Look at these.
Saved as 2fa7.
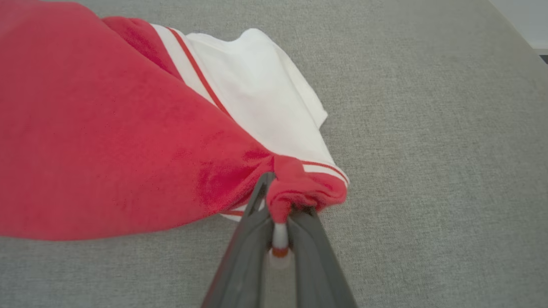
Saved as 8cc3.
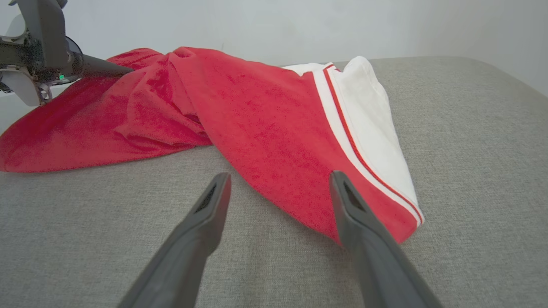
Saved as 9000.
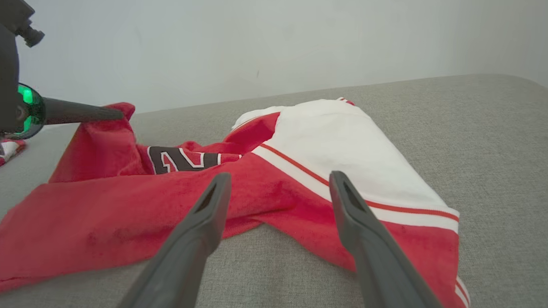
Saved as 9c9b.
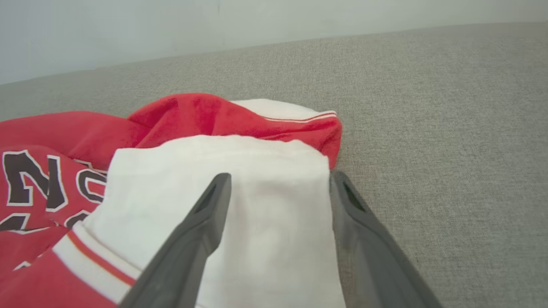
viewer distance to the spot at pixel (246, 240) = 0.11 m.
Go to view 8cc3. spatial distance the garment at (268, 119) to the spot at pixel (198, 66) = 0.09 m.
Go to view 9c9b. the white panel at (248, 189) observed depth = 0.12 m.
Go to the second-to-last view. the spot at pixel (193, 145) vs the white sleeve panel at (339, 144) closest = The white sleeve panel at (339, 144).
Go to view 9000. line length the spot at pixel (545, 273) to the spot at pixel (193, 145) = 0.30 m.
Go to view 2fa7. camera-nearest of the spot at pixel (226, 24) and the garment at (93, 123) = The garment at (93, 123).
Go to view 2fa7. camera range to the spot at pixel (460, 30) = 0.24 m.
